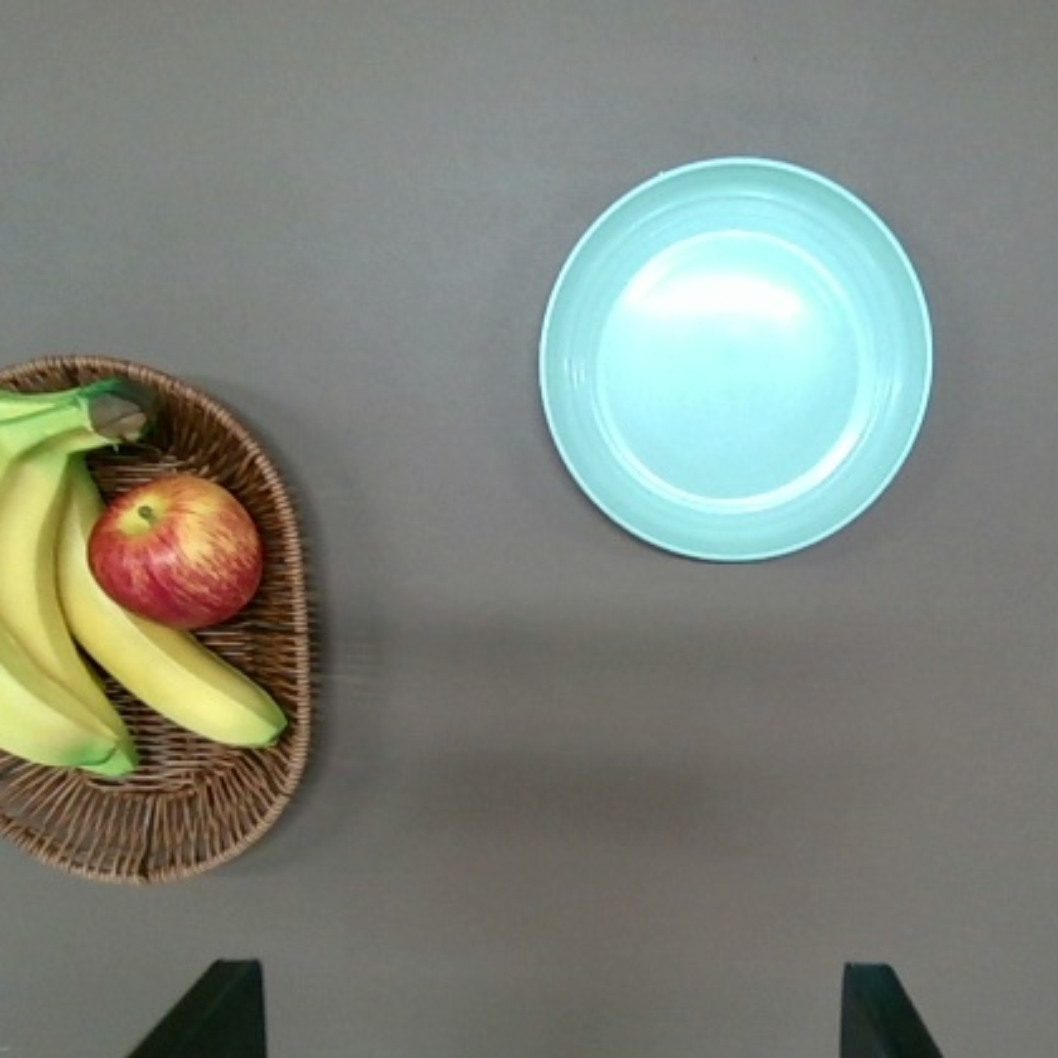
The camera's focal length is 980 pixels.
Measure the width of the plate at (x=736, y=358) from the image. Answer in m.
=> 0.197 meters
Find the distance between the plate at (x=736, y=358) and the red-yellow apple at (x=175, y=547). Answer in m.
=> 0.292 meters
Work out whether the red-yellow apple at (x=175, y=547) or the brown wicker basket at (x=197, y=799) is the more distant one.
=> the brown wicker basket
